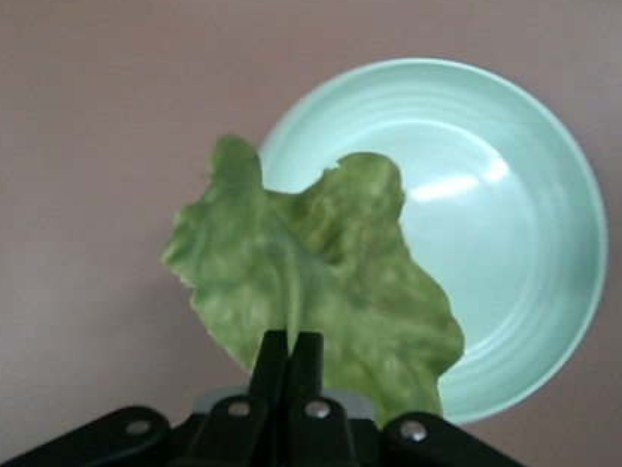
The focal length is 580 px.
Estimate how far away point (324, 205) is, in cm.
19.4
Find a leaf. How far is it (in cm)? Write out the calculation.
Pixel: (315, 261)
Opposite edges: (183, 208), (456, 321)
Size in the image = √((456 - 183)² + (321 - 208)²) = 295 px
Actual size ≈ 9.0 cm
Distance = focal length · actual size / size in the image = 580 · 9.0 / 295 = 17.7 cm
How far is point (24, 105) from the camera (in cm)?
33.2
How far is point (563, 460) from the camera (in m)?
0.304
